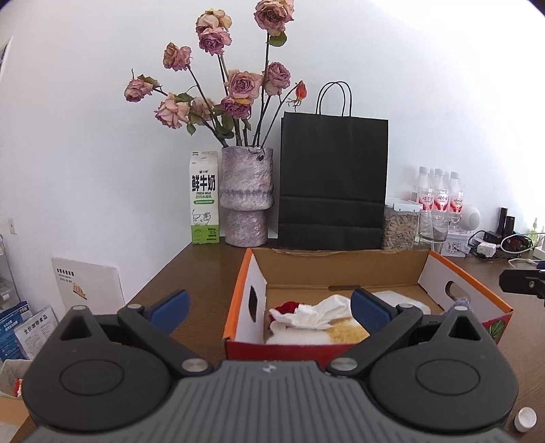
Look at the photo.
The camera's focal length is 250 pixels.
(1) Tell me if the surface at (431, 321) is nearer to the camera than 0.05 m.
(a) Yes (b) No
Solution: b
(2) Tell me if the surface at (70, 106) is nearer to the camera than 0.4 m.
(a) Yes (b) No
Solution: b
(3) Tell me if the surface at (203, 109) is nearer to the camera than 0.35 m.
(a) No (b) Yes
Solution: a
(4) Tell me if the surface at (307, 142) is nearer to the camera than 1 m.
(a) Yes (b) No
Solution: a
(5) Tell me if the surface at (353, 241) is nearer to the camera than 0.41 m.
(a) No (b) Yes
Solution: a
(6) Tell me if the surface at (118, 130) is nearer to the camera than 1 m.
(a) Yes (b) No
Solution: a
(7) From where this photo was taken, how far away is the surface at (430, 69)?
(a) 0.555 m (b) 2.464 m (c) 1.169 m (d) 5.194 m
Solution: a
